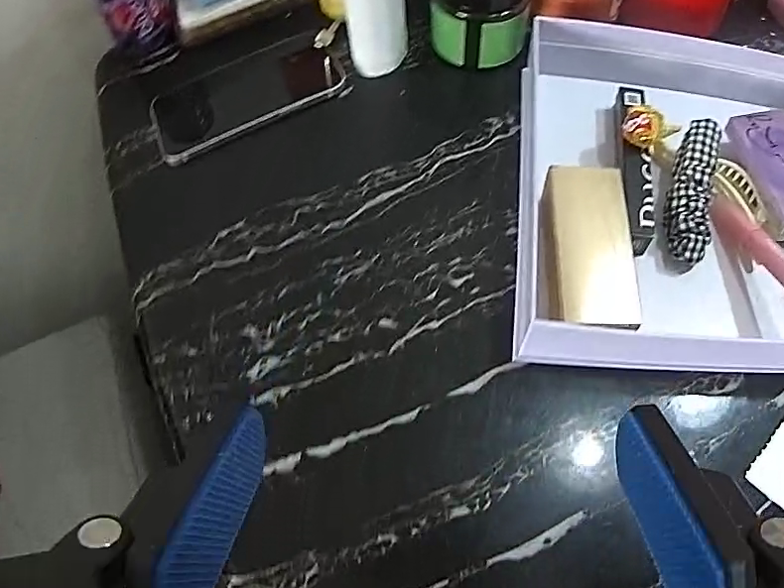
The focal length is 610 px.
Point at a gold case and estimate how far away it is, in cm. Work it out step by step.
Position in the image: (591, 245)
Edge pixels: (540, 246), (631, 247)
Apparent size = √((631 − 540)² + (247 − 246)²) = 91 px
True size ≈ 5.2 cm
Depth = focal length × true size / apparent size = 610 × 5.2 / 91 = 34.9 cm
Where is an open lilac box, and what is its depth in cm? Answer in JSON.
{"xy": [676, 349], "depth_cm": 30.0}
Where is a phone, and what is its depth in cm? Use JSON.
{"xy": [249, 99], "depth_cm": 42.5}
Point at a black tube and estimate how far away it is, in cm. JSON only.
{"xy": [636, 174], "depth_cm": 36.4}
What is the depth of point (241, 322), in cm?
35.1
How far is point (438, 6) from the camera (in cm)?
40.4
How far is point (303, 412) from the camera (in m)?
0.327
